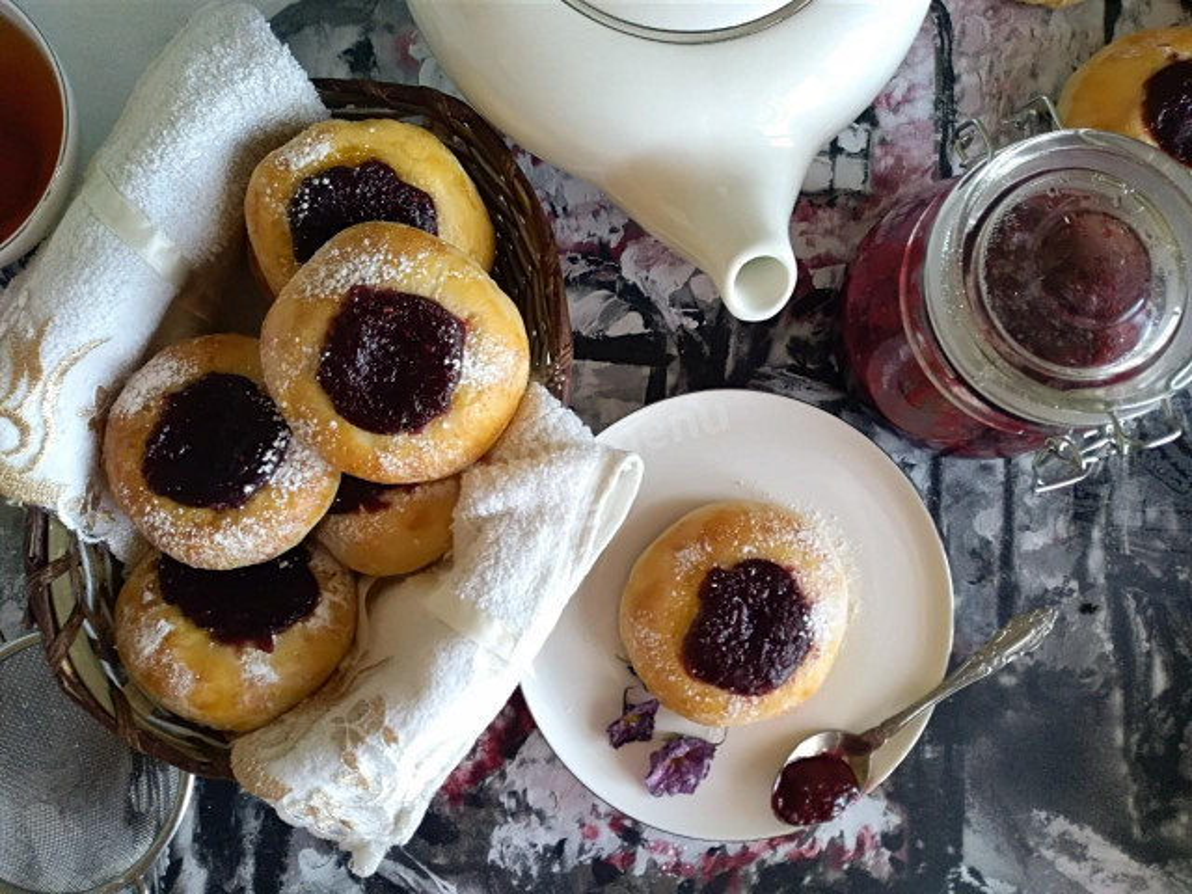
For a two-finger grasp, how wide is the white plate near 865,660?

About 18.0 cm

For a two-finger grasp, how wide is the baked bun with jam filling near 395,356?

About 8.8 cm

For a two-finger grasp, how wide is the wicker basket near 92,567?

About 25.9 cm

